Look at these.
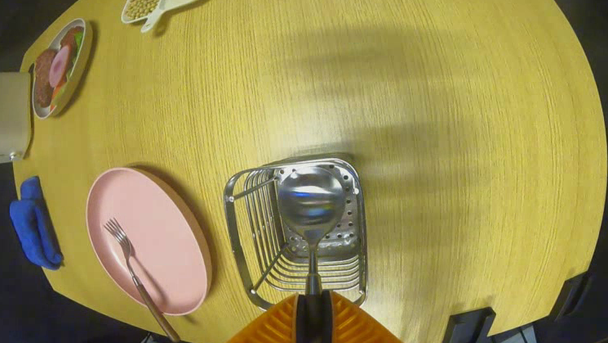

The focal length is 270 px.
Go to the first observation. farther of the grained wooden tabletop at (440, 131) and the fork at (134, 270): fork
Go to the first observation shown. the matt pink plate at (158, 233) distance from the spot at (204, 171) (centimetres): 10.5
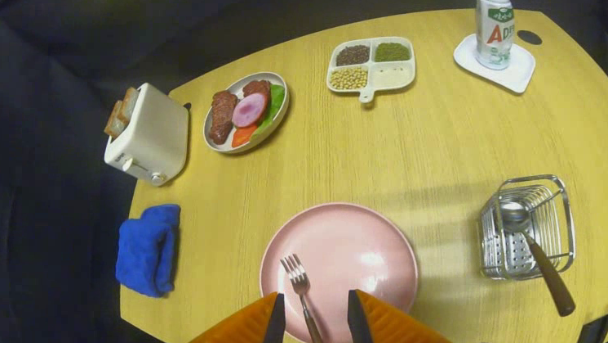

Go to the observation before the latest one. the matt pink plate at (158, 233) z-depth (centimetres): 26.8
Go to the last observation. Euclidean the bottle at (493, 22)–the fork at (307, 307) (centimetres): 51.6
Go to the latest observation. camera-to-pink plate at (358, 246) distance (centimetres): 30.0
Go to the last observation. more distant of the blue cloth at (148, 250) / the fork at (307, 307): blue cloth
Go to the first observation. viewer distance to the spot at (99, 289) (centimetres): 31.8
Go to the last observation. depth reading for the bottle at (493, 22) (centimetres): 25.1
